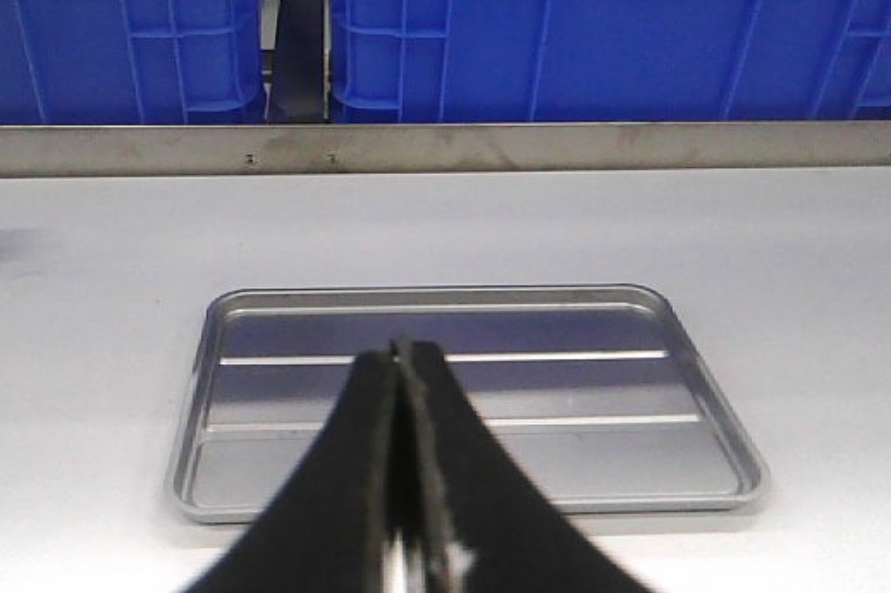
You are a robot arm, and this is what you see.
<question>How far is the fingertip position from the tray at (x=253, y=459)?</question>
<answer>25.3 cm.</answer>
